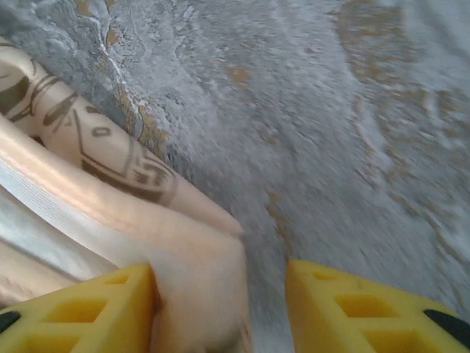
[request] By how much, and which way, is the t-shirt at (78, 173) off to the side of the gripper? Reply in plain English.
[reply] Around 4 centimeters to the left.
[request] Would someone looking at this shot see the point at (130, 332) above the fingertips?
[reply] No.
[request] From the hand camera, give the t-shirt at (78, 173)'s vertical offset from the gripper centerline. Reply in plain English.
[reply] Approximately 3 centimeters up.
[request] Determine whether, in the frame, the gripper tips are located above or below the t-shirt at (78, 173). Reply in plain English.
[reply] The gripper tips appear below the t-shirt at (78, 173) in the frame.
